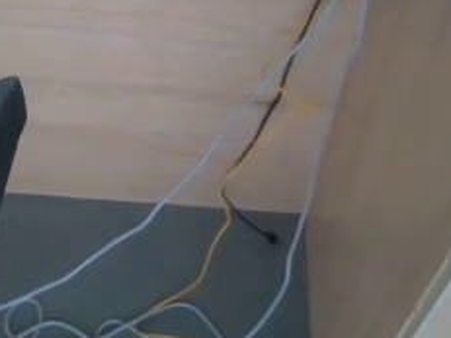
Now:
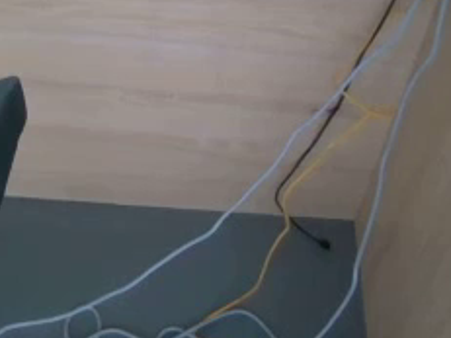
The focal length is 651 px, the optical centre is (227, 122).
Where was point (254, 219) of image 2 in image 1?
[195, 212]
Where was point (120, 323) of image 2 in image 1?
[60, 315]
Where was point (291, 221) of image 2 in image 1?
[236, 214]
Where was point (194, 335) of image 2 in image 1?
[134, 327]
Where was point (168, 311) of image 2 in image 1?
[111, 304]
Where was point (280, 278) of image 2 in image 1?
[225, 271]
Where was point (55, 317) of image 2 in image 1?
out of view
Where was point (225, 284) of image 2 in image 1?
[169, 277]
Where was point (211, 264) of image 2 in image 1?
[157, 257]
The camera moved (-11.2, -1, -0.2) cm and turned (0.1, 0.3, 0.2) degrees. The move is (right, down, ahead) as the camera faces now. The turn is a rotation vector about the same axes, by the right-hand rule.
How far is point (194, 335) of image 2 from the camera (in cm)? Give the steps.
Same point in image 1: (134, 327)
Lens distortion: small
Without the rotation = (134, 327) rotated by (-0.1, -0.3, -0.2) degrees = (131, 329)
Parallax in x = 131 - 194 = -63 px
Pixels from centre = 131 - 227 = -96 px
Depth = (focal length · move right - pixels from centre · move ahead) / parallax = (651 · (-11.2) - (-96) · (-0.2)) / (-63) = (-7291.2 - 19.2) / (-63) = -7310.4 / (-63) = 116.0 cm
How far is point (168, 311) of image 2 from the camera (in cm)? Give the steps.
Same point in image 1: (111, 304)
Lens distortion: small
Without the rotation = (111, 304) rotated by (-0.1, -0.3, -0.2) degrees = (108, 306)
Parallax in x = 108 - 168 = -60 px
Pixels from centre = 108 - 227 = -119 px
Depth = (focal length · move right - pixels from centre · move ahead) / parallax = (651 · (-11.2) - (-119) · (-0.2)) / (-60) = (-7291.2 - 23.8) / (-60) = -7315 / (-60) = 121.9 cm
